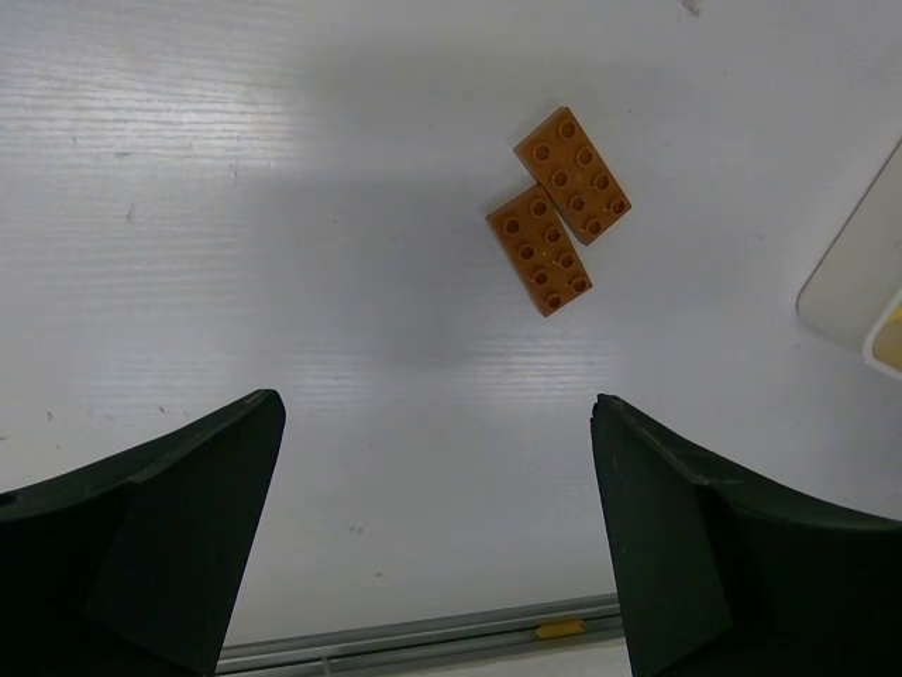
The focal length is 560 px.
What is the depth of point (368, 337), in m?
0.29
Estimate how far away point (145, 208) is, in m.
0.25
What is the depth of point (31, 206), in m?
0.24
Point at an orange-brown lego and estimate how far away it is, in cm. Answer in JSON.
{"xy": [558, 154], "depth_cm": 26.8}
